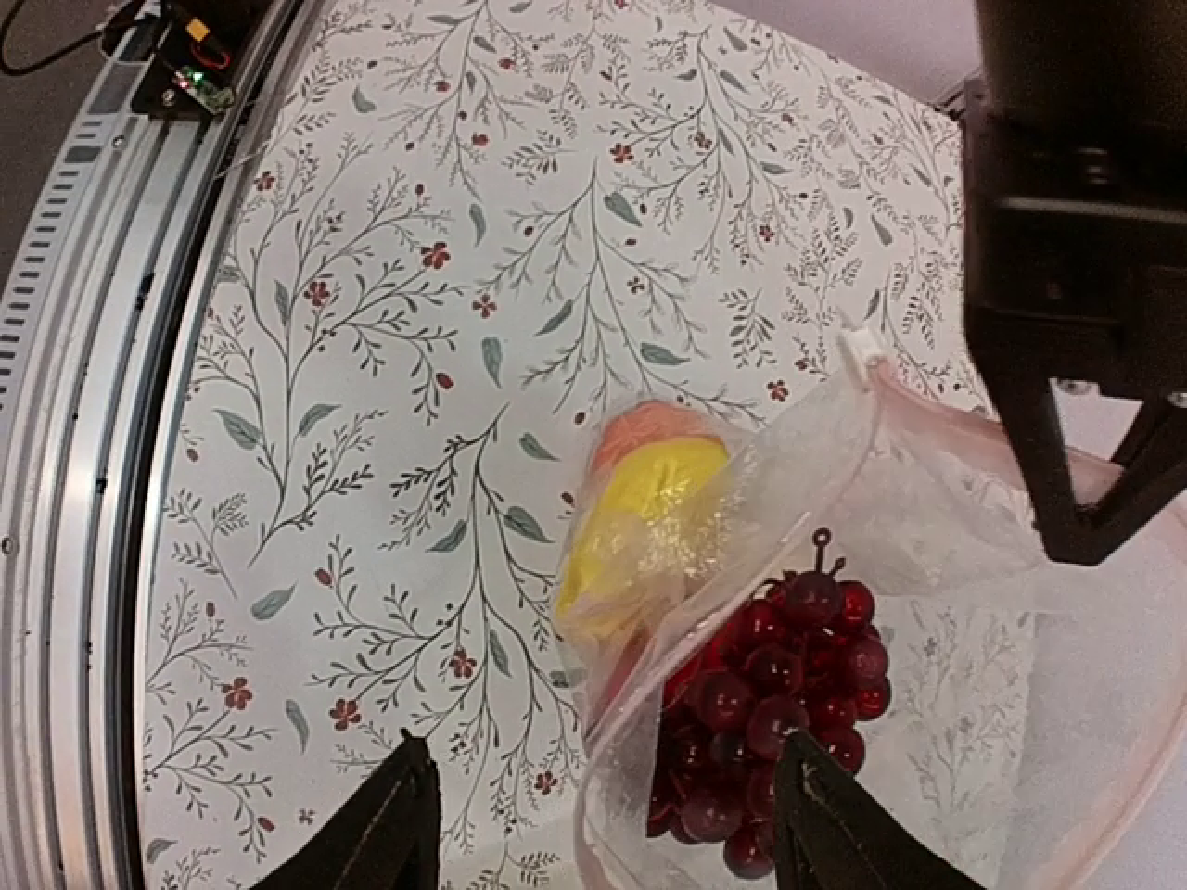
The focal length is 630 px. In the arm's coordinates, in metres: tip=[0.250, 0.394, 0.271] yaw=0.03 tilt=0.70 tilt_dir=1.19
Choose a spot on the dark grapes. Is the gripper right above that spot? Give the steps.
Dark grapes: at (772, 716)
Spot straight below the gripper: (456, 623)
Offset right in the image ~ 0.074 m
Offset up in the image ~ -0.015 m
Image right, in the arm's axes = (cos(yaw), sin(yaw)) = (cos(0.03), sin(0.03)) = (1.000, 0.030)
Image up, in the arm's axes = (-sin(yaw), cos(yaw)) = (-0.030, 1.000)
Move = offset right * image right + offset up * image up = 0.074 * (1.000, 0.030) + (-0.015) * (-0.030, 1.000) = (0.074, -0.013) m
New position = tip + move = (0.250, 0.394) + (0.074, -0.013) = (0.324, 0.381) m
Length of the move = sqrt(0.074**2 + (-0.013)**2) = 0.075 m
Lined up (within 0.02 m)? 0.075 >= 0.02, so no
